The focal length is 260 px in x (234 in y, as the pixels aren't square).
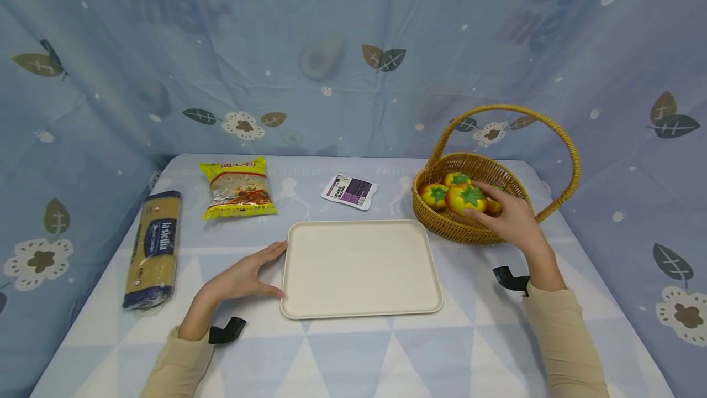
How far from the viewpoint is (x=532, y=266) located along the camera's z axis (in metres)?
0.405

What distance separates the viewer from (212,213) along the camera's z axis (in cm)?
54.9

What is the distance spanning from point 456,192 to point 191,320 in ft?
1.601

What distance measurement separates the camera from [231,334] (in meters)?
0.431

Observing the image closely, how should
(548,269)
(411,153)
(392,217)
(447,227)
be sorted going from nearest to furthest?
(548,269), (447,227), (392,217), (411,153)

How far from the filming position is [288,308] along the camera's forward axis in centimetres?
47.5

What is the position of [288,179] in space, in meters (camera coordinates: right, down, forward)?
(-0.177, -0.058, 0.677)

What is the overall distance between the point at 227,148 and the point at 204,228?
0.256 meters

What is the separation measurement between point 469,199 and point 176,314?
0.572 metres

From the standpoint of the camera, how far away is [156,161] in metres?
0.681

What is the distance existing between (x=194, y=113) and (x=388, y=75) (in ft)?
1.469

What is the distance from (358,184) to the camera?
667mm

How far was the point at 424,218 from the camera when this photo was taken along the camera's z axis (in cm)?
57.6

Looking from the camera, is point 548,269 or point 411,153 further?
point 411,153

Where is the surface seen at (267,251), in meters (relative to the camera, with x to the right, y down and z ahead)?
(-0.170, 0.111, 0.499)

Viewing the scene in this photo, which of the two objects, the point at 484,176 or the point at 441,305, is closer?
the point at 441,305

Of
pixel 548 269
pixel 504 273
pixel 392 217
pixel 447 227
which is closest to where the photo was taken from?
pixel 548 269

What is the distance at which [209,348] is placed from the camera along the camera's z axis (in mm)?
404

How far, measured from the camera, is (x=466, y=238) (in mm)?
563

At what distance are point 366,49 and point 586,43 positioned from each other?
16.62 inches

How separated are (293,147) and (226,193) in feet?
0.741

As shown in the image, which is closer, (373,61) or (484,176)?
(373,61)

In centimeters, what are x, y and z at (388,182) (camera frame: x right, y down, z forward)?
(8.5, -4.9, 68.5)
